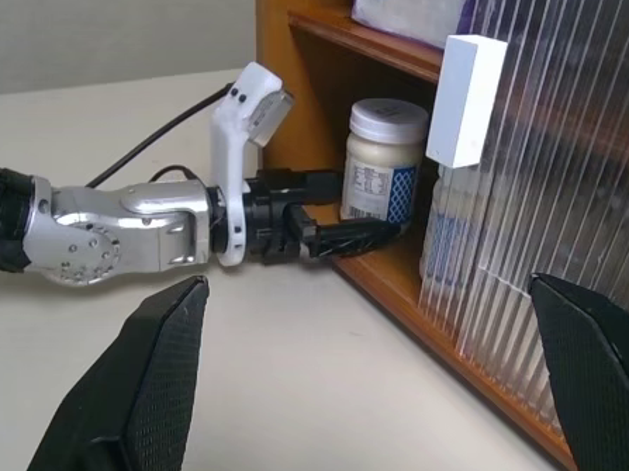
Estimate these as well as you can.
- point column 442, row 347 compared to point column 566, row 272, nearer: point column 566, row 272
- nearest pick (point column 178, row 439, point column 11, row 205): point column 178, row 439
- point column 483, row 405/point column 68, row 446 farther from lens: point column 483, row 405
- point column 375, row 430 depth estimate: 0.288 m
